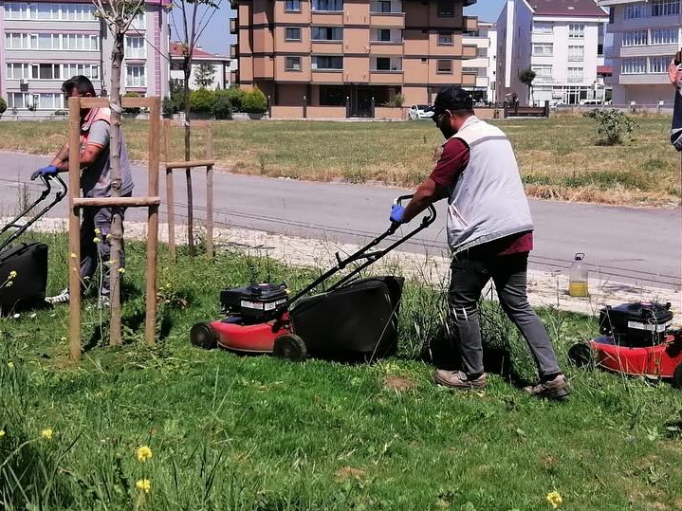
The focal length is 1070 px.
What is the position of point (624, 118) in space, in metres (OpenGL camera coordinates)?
(10.05, 4.87, -37.23)

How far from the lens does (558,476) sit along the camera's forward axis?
5.00 metres

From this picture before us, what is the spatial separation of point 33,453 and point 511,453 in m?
2.32

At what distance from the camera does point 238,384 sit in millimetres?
6467

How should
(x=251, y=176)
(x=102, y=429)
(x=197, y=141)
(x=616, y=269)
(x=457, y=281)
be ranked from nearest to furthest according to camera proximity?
1. (x=102, y=429)
2. (x=457, y=281)
3. (x=616, y=269)
4. (x=251, y=176)
5. (x=197, y=141)

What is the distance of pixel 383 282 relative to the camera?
266 inches

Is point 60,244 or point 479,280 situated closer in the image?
point 479,280

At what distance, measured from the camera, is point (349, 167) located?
25577mm

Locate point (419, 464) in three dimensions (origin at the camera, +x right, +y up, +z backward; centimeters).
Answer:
(38, -100, -514)

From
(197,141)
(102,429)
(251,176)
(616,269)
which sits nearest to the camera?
(102,429)

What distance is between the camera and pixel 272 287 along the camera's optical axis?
746 cm

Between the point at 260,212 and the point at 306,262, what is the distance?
5672 mm

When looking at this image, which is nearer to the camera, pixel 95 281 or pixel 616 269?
pixel 95 281

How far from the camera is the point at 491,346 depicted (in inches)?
277

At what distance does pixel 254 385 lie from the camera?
21.1 feet

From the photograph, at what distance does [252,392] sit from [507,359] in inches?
68.1

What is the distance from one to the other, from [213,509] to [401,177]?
18392 millimetres

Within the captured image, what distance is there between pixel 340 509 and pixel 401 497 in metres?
0.47

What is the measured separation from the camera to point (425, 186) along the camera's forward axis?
612cm

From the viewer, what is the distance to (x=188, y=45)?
35.7ft

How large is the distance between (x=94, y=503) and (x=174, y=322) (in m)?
4.23

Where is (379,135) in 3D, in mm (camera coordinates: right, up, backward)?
(1727, 5312, -46897)
